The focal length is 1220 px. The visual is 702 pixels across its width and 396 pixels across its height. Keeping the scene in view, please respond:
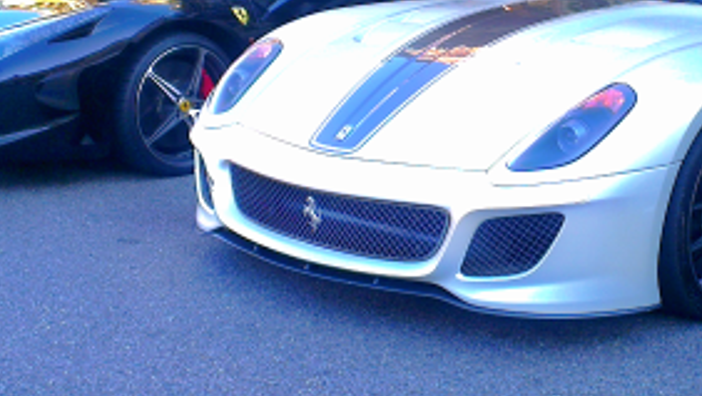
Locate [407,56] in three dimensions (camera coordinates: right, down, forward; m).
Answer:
(0.19, -0.48, 4.13)

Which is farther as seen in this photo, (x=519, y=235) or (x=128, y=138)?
(x=128, y=138)

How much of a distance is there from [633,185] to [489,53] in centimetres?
78

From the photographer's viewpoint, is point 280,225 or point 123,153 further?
point 123,153

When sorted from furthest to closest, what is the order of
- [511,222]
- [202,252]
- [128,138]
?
[128,138], [202,252], [511,222]

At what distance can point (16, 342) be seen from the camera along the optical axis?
381 centimetres

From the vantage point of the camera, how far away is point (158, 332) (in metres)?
3.86

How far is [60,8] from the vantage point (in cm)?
562

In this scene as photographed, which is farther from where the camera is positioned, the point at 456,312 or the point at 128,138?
the point at 128,138

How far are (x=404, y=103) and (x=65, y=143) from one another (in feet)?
7.22

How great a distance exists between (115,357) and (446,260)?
3.28ft

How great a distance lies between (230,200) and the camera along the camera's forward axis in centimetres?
411

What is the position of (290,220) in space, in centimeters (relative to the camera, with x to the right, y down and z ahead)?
(-19, 7, 388)

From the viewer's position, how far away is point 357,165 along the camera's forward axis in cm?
367

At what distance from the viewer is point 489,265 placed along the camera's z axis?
352cm

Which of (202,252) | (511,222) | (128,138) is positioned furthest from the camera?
(128,138)

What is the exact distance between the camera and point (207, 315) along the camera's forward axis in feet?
13.1

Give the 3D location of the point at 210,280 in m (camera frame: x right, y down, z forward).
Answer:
(-0.47, 0.28, 4.31)

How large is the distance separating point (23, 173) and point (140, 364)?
2460 millimetres

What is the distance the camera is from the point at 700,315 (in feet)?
12.3

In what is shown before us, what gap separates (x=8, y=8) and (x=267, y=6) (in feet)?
3.78

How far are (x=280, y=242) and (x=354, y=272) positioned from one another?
0.31 meters

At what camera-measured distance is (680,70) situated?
3.67 m
